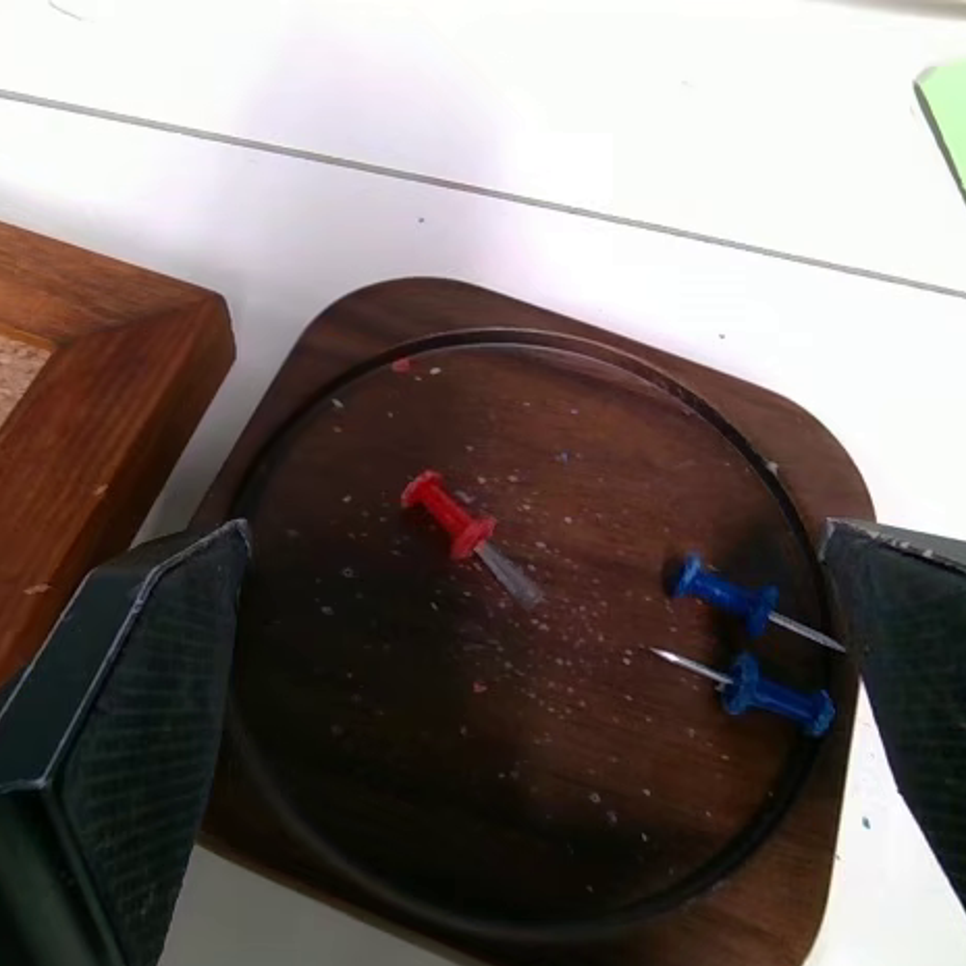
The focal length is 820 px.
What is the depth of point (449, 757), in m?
0.107
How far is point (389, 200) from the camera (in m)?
0.168
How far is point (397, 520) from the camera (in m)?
0.120
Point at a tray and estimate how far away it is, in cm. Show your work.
Pixel: (374, 374)
Opposite edges: (430, 943), (634, 343)
Size in pixels = √((634 - 430)² + (943 - 343)²) = 634 px
True size ≈ 9.7 cm
Distance = focal length · true size / size in pixels = 820 · 9.7 / 634 = 12.5 cm
